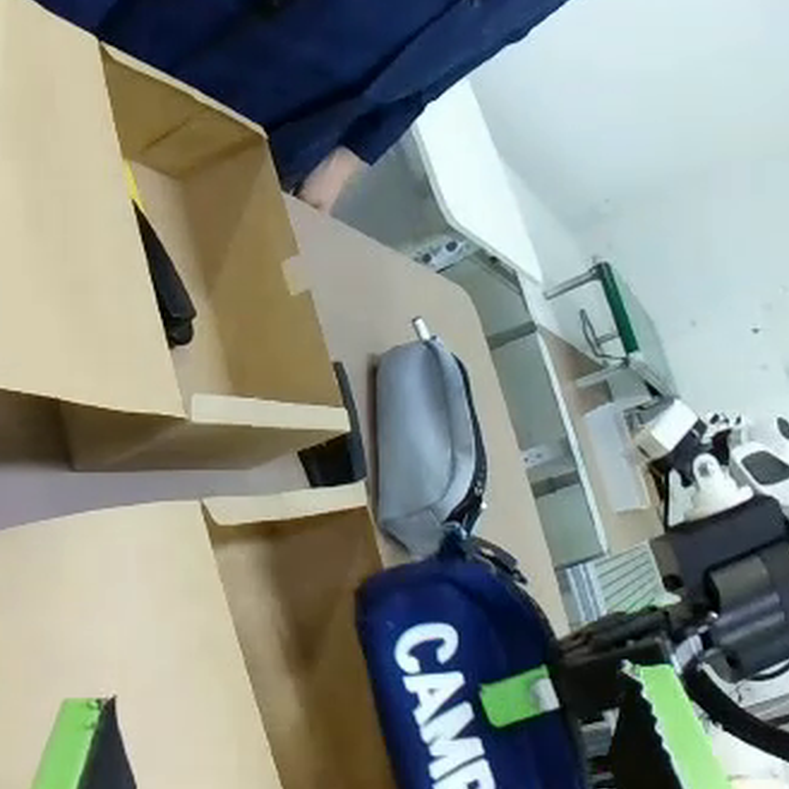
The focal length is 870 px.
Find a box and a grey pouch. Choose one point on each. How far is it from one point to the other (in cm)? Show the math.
Box: at (10, 121), depth ≈ 35.2 cm
Grey pouch: at (432, 466), depth ≈ 76.1 cm
Gap across the image ≈ 27.9 cm
Depth gap = 76.1 - 35.2 = 40.9 cm
Straight-line distance = √(gap across the image² + depth gap²) = √(27.9² + 40.9²) = 49.5 cm
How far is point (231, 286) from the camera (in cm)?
62.8
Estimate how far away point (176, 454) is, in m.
0.499
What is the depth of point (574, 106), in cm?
265.8
